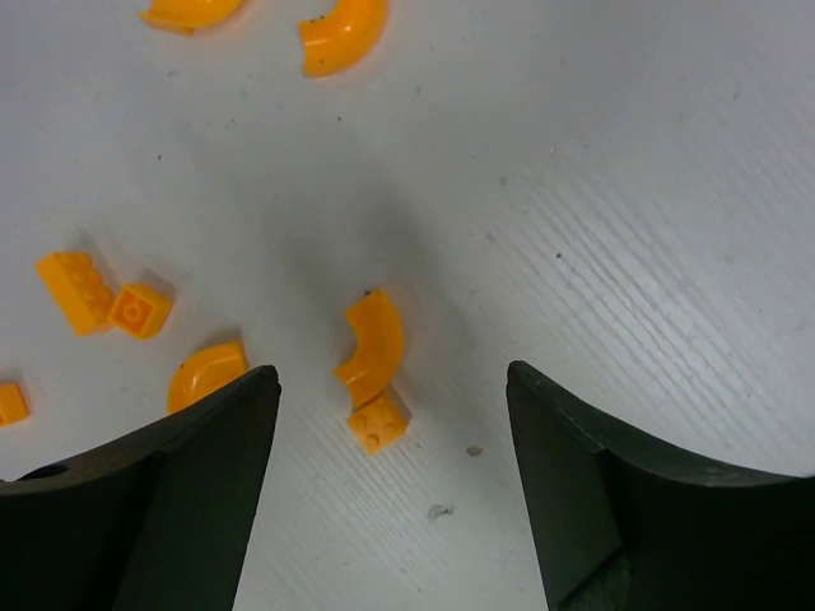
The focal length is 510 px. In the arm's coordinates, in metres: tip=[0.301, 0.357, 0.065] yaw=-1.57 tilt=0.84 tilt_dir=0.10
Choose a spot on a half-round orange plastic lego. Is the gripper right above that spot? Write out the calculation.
Half-round orange plastic lego: pixel (372, 317)
Going straight down, the gripper lands at: (407, 357)
Offset right in the image ≈ -0.012 m
Offset up in the image ≈ 0.015 m
Image right, in the arm's axes = (cos(yaw), sin(yaw)) = (cos(-1.57), sin(-1.57)) = (0.001, -1.000)
Image up, in the arm's axes = (-sin(yaw), cos(yaw)) = (1.000, 0.001)
Move = offset right × image right + offset up × image up = -0.012 × (0.001, -1.000) + 0.015 × (1.000, 0.001) = (0.015, 0.012) m
New position = tip + move = (0.301, 0.357) + (0.015, 0.012) = (0.316, 0.369) m
Length of the move = √(0.015² + 0.012²) = 0.019 m
Lined up (within 0.02 m)? 0.019 < 0.02, so yes
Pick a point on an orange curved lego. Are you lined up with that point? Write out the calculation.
Orange curved lego: pixel (338, 38)
Going straight down, the gripper lands at: (407, 357)
Offset right in the image ≈ -0.021 m
Offset up in the image ≈ 0.112 m
Image right, in the arm's axes = (cos(yaw), sin(yaw)) = (cos(-1.57), sin(-1.57)) = (0.001, -1.000)
Image up, in the arm's axes = (-sin(yaw), cos(yaw)) = (1.000, 0.001)
Move = offset right × image right + offset up × image up = -0.021 × (0.001, -1.000) + 0.112 × (1.000, 0.001) = (0.112, 0.021) m
New position = tip + move = (0.301, 0.357) + (0.112, 0.021) = (0.413, 0.378) m
Length of the move = √(0.112² + 0.021²) = 0.114 m
Lined up (within 0.02 m)? 0.114 ≥ 0.02, so no
